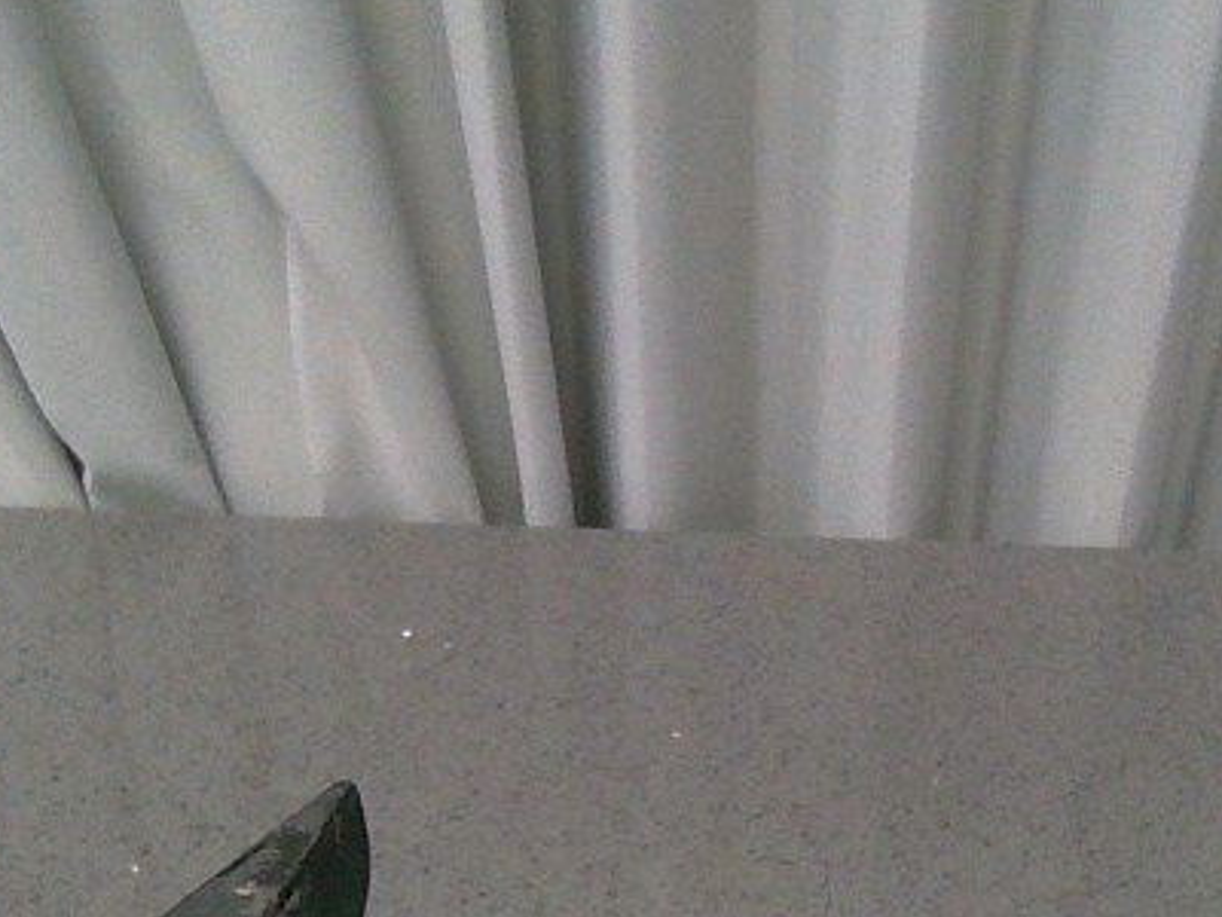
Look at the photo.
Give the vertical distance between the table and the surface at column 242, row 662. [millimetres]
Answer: Approximately 0 mm
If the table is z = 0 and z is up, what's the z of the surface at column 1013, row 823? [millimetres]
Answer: Approximately 0 mm
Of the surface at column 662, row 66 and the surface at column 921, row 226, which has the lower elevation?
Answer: The surface at column 921, row 226
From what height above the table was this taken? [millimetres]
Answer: Approximately 352 mm
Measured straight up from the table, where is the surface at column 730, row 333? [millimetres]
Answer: Approximately 109 mm
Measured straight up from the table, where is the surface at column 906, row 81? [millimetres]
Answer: Approximately 251 mm
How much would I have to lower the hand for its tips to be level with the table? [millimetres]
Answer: Approximately 282 mm
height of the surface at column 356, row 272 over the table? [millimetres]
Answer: Approximately 154 mm
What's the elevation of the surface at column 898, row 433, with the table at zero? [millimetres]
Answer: Approximately 63 mm
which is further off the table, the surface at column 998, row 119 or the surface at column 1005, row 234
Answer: The surface at column 998, row 119
